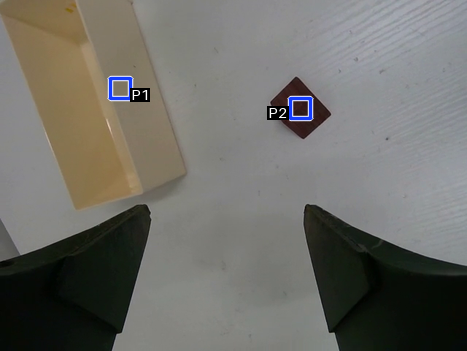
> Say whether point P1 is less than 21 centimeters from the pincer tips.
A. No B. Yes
B
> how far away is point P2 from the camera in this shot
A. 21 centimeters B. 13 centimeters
A
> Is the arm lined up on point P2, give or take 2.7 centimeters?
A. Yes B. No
B
